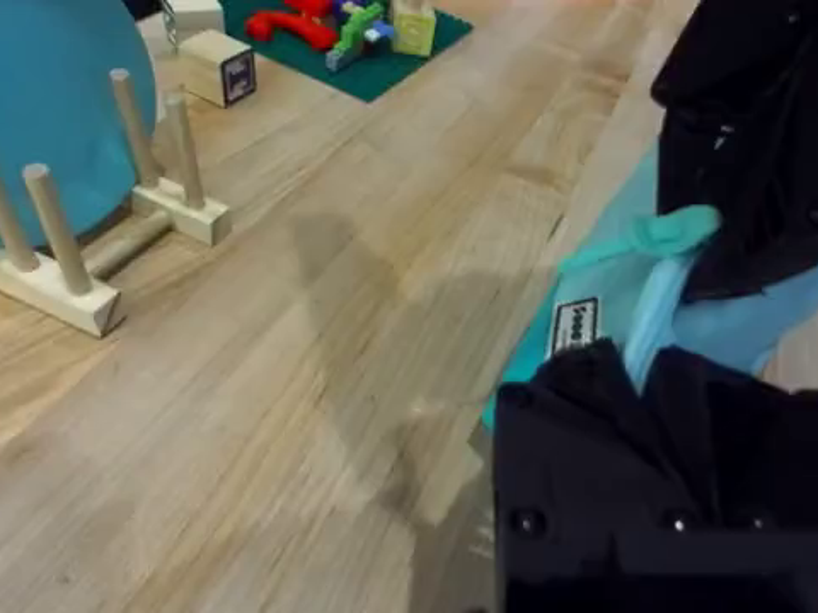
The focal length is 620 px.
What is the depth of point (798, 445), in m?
0.124
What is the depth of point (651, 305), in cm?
20.8
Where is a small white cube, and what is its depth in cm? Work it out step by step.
Pixel: (218, 70)
Edge pixels: (217, 104), (220, 33)
Apparent span = sqrt((220 - 217)**2 + (104 - 33)**2) = 71 px
True span ~ 4.2 cm
Depth = focal length * true span / apparent span = 620 * 4.2 / 71 = 36.7 cm
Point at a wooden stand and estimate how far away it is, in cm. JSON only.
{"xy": [58, 227], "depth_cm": 22.0}
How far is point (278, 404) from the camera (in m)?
0.249
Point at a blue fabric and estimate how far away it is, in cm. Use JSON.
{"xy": [583, 324], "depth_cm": 22.1}
